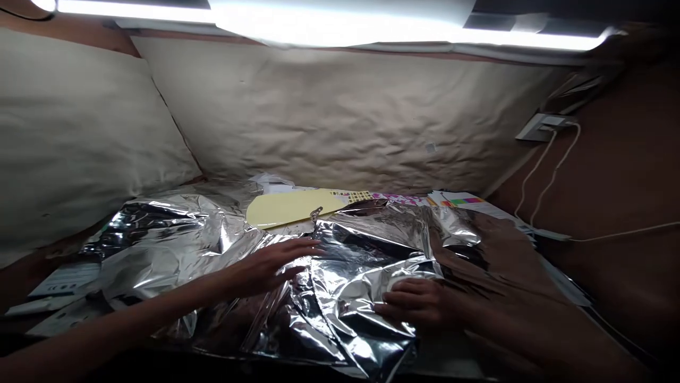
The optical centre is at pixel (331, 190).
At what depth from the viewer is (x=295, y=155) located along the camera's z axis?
60.5 centimetres

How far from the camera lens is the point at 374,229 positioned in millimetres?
511

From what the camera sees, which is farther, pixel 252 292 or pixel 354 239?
pixel 354 239

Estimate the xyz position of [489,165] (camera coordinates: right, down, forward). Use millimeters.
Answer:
(576, -123, 607)

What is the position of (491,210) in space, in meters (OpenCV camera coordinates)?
(0.548, 0.086, 0.573)

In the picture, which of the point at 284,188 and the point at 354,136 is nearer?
the point at 354,136

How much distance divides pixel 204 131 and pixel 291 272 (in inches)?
26.27

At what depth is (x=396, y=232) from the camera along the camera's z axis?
51.0 centimetres

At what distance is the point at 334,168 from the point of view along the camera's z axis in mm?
647

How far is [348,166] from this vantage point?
627 mm

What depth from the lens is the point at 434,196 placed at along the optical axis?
2.167 ft

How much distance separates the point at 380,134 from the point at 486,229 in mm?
499

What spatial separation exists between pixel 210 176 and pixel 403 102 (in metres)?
0.808

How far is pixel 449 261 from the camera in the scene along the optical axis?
1.383 ft

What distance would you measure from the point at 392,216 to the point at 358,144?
348 millimetres

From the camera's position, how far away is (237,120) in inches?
20.58

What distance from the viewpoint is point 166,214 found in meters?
0.443

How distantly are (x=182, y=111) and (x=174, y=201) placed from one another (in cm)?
38.9

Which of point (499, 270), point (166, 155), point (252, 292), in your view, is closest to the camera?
point (252, 292)

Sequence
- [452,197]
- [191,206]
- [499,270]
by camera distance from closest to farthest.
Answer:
[499,270] < [191,206] < [452,197]

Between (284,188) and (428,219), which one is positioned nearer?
(428,219)

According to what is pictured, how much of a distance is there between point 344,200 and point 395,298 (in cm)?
40.6

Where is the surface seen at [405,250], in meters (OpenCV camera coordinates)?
(0.194, 0.207, 0.438)
